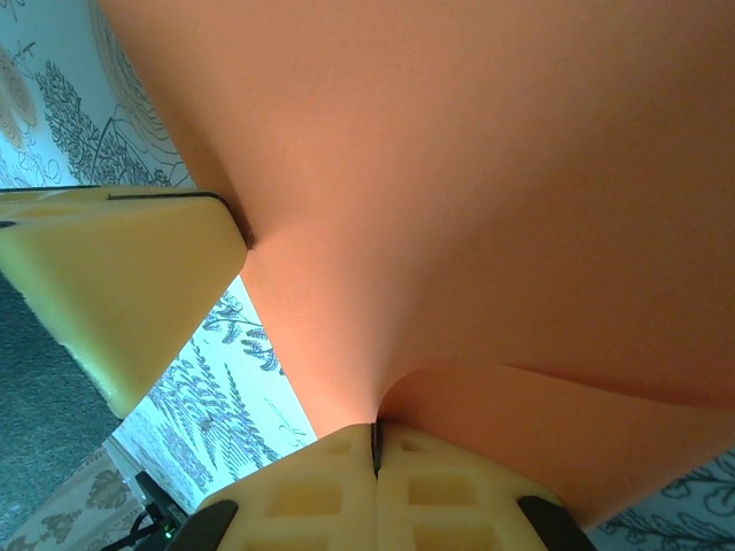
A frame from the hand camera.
<question>what is distance of the point at <287, 387> to the camera</question>
<answer>11.9 centimetres</answer>
<question>Distance of the point at <257, 294> from the lens?</question>
<answer>10.5 centimetres</answer>
<question>what is distance of the point at <232, 51> to the camera</question>
<answer>7.3 centimetres</answer>
<question>please estimate depth for the point at <201, 31></question>
<answer>7.6 centimetres</answer>
<question>The point at <596, 466> — depth?</question>
<answer>5.8 centimetres</answer>
<question>Tell me how far into the scene the point at <325, 505> sits, measured from the camera.</question>
<answer>7.1 centimetres</answer>
